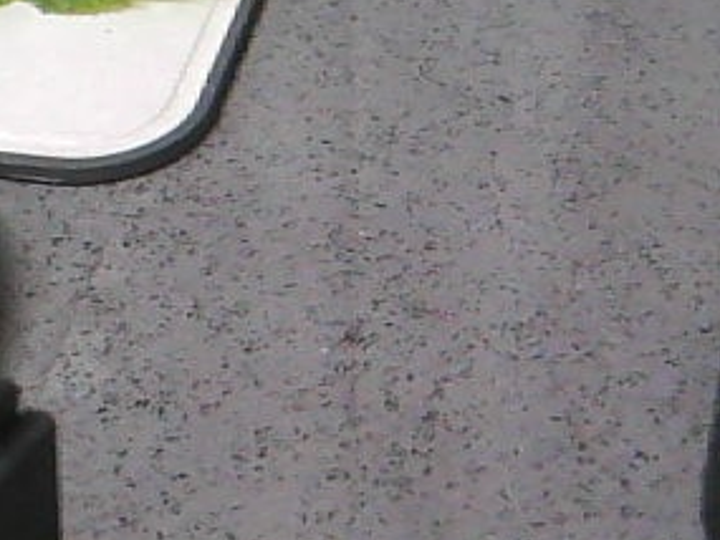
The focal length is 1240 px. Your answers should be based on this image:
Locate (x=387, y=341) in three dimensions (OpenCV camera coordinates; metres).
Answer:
(0.008, 0.021, 0.369)

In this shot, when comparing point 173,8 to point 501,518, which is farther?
point 173,8

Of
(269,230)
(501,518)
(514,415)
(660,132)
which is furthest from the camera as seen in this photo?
(660,132)

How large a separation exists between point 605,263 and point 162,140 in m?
0.154

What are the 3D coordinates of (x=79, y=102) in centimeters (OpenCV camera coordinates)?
(-10.1, -6.0, 44.3)

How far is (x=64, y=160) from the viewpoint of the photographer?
1.368 ft

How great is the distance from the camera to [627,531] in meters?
0.325

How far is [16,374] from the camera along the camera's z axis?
35.7cm

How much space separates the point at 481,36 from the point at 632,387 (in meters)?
0.184

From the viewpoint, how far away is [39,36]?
0.474 meters

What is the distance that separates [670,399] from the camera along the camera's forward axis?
14.03 inches

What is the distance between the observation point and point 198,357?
1.193 feet

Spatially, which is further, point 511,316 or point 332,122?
point 332,122

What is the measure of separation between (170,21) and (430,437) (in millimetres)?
221

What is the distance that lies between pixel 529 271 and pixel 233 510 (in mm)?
124

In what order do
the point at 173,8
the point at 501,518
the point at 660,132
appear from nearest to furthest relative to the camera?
the point at 501,518 < the point at 660,132 < the point at 173,8

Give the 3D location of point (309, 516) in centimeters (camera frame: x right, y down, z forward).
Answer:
(-1.3, 6.2, 32.5)

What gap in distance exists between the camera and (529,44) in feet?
1.601

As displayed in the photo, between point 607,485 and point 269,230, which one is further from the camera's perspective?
point 269,230

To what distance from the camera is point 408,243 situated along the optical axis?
40.1 cm

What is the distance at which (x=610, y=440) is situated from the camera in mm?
345

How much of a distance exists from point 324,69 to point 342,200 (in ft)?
0.259
